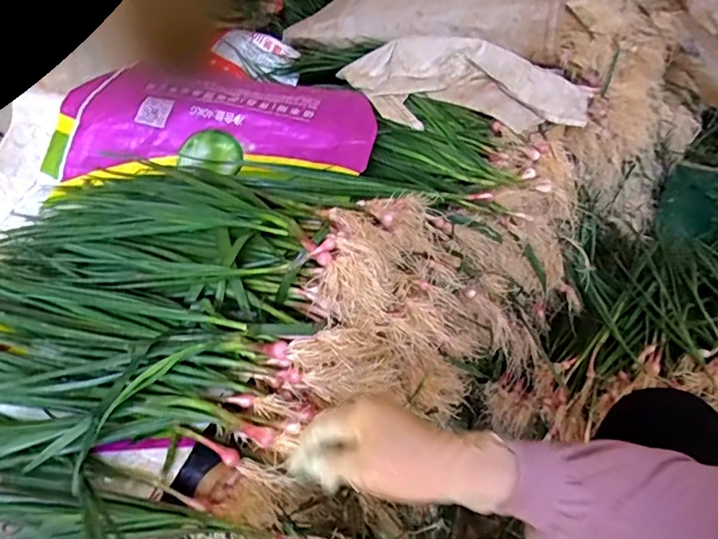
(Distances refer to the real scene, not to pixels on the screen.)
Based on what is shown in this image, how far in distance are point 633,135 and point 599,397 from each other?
0.43 metres

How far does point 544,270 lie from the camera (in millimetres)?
838

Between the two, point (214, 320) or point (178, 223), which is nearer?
point (214, 320)

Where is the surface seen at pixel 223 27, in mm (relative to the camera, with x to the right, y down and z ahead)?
(-282, -503, 1082)

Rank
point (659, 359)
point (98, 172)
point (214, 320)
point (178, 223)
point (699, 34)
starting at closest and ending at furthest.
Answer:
point (214, 320) < point (178, 223) < point (659, 359) < point (98, 172) < point (699, 34)

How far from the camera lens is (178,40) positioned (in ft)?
3.46

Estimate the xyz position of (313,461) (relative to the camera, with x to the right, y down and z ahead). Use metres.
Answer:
(-0.035, 0.147, 0.398)

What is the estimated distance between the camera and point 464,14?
86.4 cm

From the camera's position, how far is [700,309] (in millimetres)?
826

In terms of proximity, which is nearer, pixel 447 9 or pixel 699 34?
pixel 447 9

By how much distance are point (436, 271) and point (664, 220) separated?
0.94m

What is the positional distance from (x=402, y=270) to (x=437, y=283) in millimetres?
75

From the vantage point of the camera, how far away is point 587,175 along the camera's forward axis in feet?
2.91

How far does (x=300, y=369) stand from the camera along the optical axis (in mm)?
516

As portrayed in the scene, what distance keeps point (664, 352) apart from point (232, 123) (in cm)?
75.1

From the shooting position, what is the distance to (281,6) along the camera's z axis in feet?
3.99

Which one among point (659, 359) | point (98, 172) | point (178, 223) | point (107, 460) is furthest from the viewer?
point (98, 172)

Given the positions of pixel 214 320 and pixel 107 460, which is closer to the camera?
pixel 107 460

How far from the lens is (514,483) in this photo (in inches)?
13.72

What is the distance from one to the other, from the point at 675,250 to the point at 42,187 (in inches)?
42.39

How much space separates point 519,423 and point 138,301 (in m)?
0.64

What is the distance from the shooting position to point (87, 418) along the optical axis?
0.48 m

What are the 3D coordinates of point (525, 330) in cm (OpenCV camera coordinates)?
(26.5, 9.7, 82.6)
